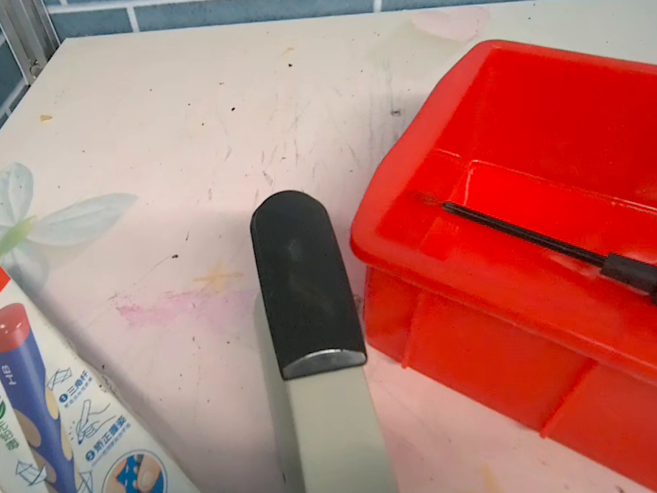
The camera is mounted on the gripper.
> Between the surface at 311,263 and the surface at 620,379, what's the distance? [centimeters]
9
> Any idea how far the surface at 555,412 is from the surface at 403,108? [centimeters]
19
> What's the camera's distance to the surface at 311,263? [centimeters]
16
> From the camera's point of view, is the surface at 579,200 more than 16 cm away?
Yes.
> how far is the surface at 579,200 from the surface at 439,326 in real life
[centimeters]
12
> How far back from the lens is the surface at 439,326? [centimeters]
17
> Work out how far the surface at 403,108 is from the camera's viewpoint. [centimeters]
31
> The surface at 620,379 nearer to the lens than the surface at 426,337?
Yes.
